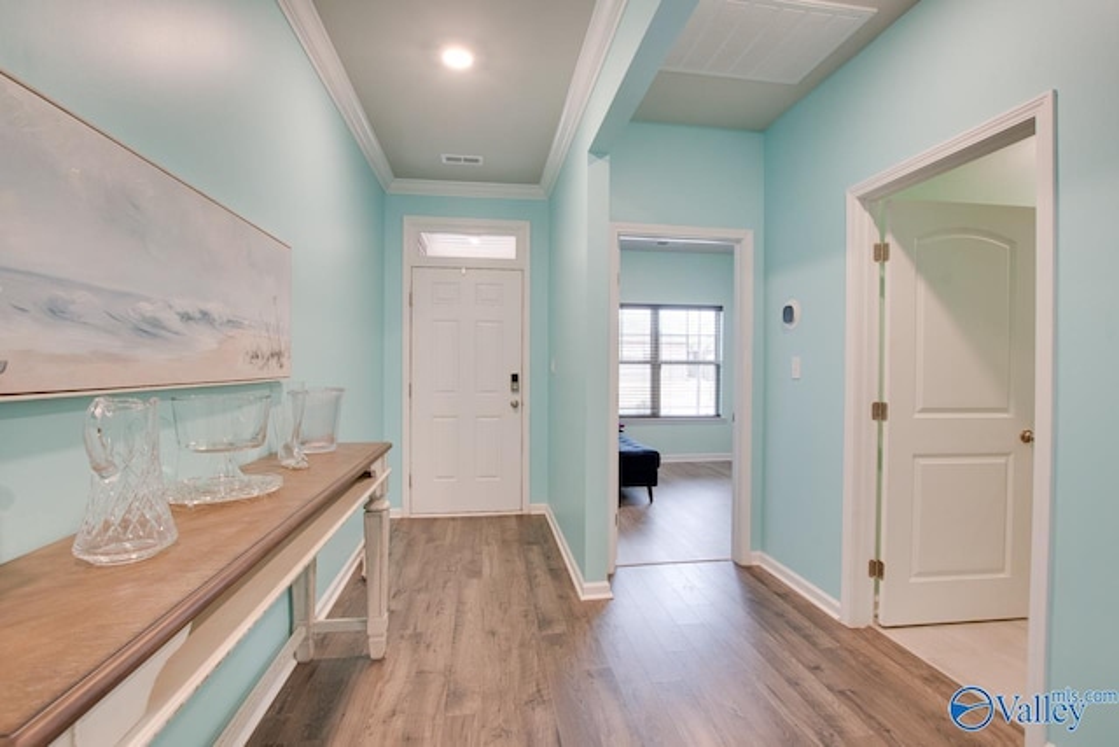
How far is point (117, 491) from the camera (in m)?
0.815
